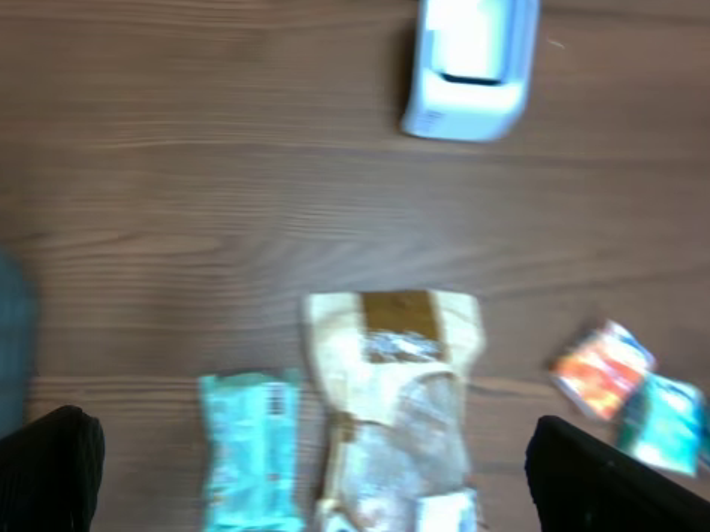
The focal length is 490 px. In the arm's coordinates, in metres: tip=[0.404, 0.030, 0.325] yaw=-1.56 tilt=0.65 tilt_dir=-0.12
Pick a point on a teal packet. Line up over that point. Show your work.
Teal packet: pixel (251, 399)
Going straight down, the gripper lands at: (272, 374)
Error right in the image: about -0.017 m
Error up in the image: about -0.020 m
Image right, in the arm's axes = (cos(yaw), sin(yaw)) = (cos(-1.56), sin(-1.56)) = (0.011, -1.000)
Image up, in the arm's axes = (-sin(yaw), cos(yaw)) = (1.000, 0.011)
Move = error right * image right + error up * image up = -0.017 * (0.011, -1.000) + (-0.020) * (1.000, 0.011) = (-0.020, 0.017) m
Goal = tip + move = (0.404, 0.030) + (-0.020, 0.017) = (0.384, 0.047) m
Distance to move = sqrt((-0.020)^2 + 0.017^2) = 0.026 m
Lined up already (within 0.02 m)? 0.026 >= 0.02, so no
